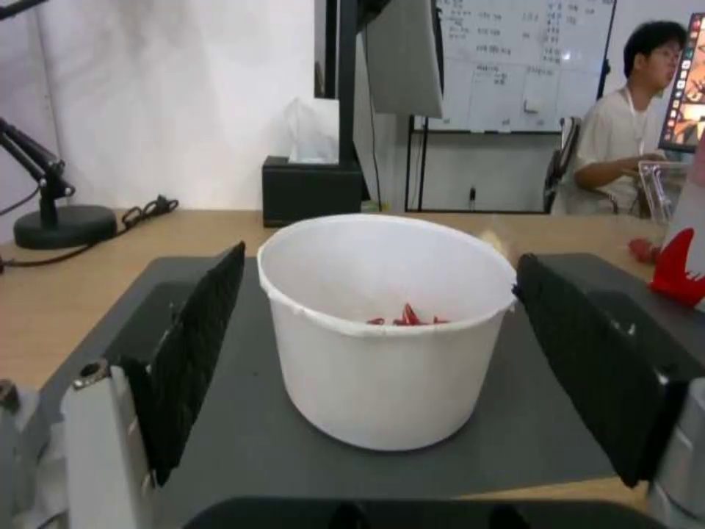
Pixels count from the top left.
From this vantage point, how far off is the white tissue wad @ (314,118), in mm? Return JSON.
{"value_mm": 720}
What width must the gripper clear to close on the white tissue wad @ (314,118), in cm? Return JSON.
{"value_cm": 9.9}
